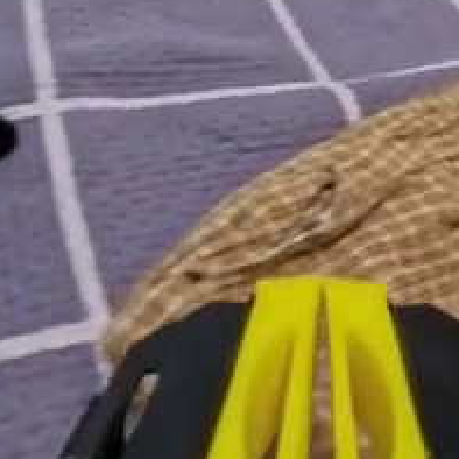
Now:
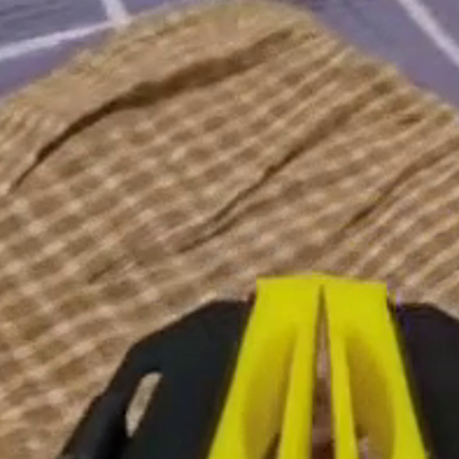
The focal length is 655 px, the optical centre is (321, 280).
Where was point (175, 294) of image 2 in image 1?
[405, 291]
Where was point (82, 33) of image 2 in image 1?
[297, 87]
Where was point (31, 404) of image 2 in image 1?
hidden
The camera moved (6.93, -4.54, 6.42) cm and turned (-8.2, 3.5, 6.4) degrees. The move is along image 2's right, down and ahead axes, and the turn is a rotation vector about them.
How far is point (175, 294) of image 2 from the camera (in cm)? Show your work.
Same point in image 1: (405, 291)
Lens distortion: small
Without the rotation = (405, 291) rotated by (8.2, -3.5, -6.4) degrees = (361, 190)
Shift in x = 361 - 175 = 186 px
Pixels from centre = 361 - 321 = 40 px
Depth = (focal length * move right - pixels from centre * move ahead) / shift = (655 * 6.93 - 40 * 6.42) / 186 = (4539.15 - 256.8) / 186 = 4282.35 / 186 = 23.0 cm
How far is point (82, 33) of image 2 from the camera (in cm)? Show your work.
Same point in image 1: (297, 87)
Lens distortion: too large to triangulate
Depth: about 31.5 cm
